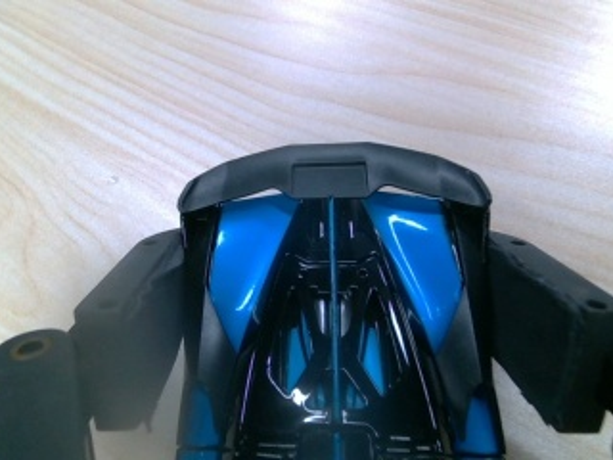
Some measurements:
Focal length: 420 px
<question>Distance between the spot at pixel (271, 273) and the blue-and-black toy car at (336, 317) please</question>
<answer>My estimate is 1.4 cm.</answer>
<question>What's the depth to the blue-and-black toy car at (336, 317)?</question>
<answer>Its depth is about 7.4 cm.</answer>
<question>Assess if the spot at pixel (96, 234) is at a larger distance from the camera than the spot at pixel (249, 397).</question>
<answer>yes</answer>
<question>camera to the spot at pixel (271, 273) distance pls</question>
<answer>It's about 7.4 cm away.</answer>
